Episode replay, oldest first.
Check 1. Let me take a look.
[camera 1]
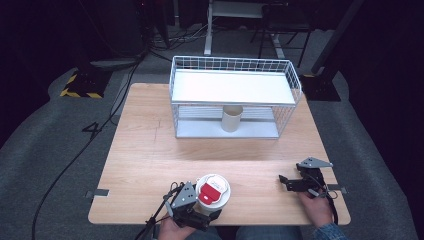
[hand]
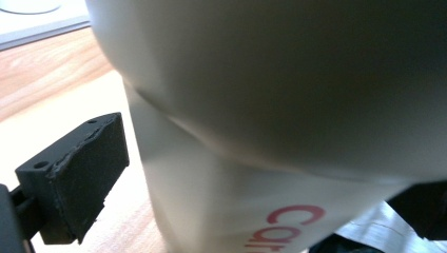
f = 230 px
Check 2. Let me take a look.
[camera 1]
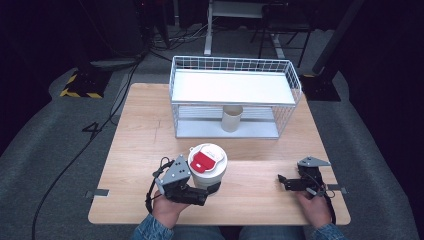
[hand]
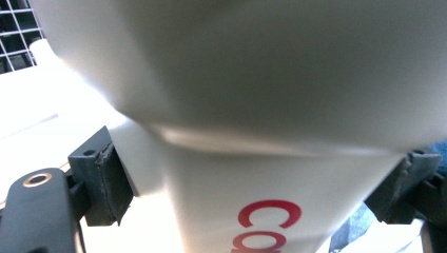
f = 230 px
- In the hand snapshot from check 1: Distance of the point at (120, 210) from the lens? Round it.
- 13 cm
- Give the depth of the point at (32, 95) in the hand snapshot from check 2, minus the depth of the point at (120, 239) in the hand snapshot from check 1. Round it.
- 26 cm
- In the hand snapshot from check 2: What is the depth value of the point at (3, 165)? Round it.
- 25 cm
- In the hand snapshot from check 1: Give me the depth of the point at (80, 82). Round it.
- 20 cm
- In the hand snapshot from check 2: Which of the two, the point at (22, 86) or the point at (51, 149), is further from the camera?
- the point at (22, 86)
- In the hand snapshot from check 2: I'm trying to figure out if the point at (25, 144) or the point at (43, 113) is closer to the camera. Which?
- the point at (25, 144)
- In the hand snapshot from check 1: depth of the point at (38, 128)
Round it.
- 16 cm
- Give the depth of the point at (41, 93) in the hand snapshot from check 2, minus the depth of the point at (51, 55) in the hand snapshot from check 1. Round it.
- 14 cm
